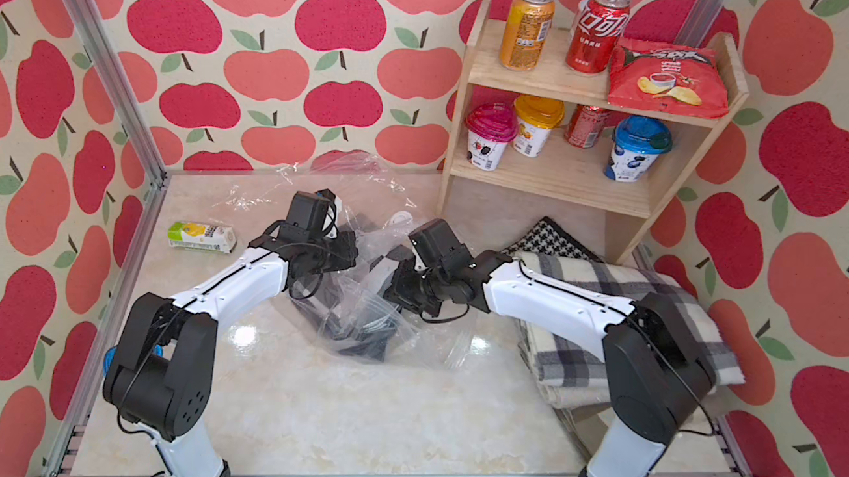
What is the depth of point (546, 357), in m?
0.822
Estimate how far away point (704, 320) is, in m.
0.888
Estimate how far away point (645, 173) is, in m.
0.898
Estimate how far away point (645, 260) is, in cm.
112.4
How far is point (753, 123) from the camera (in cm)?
81.9
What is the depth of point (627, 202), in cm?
89.9
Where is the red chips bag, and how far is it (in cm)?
(698, 84), 70.1 cm
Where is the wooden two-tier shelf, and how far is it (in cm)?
(613, 140), 86.5 cm
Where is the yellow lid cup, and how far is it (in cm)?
(536, 116), 89.5 cm
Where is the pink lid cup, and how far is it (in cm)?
(489, 126), 86.8 cm
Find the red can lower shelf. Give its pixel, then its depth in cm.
(584, 126), 93.0 cm
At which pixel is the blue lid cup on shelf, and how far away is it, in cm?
(638, 140), 83.8 cm
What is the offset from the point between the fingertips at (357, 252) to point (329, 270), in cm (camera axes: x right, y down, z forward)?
-4.9, 2.5, -8.7
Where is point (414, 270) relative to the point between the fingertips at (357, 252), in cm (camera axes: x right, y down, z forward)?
9.8, 2.3, -10.6
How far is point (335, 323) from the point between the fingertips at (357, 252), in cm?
15.2
